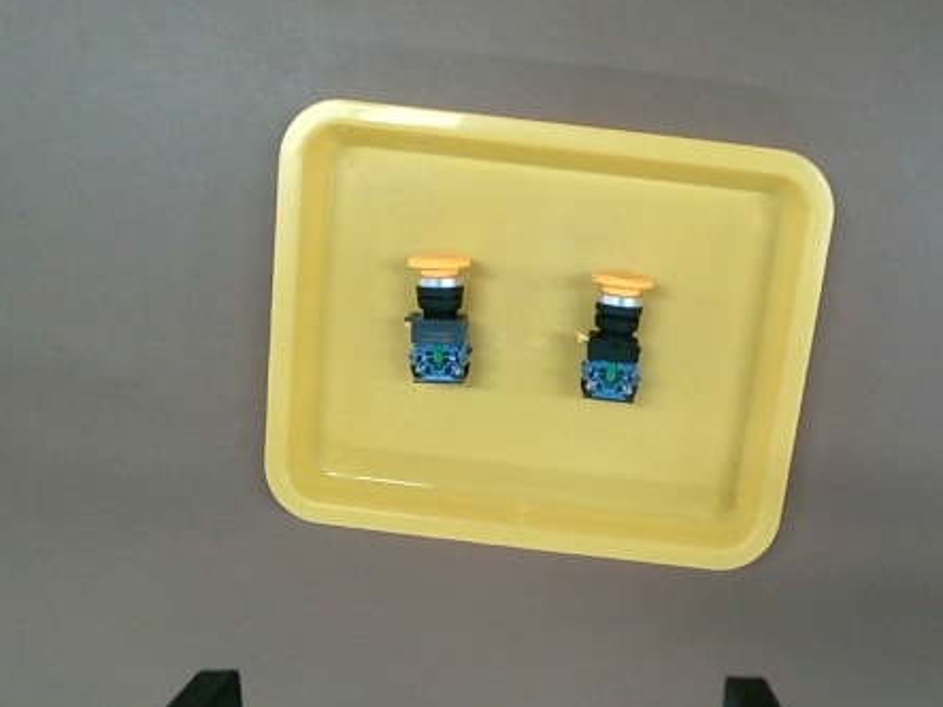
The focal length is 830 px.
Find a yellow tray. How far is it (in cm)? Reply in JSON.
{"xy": [671, 478], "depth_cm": 55.2}
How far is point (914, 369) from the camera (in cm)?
53.2
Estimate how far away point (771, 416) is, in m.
0.52
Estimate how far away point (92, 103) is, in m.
0.52
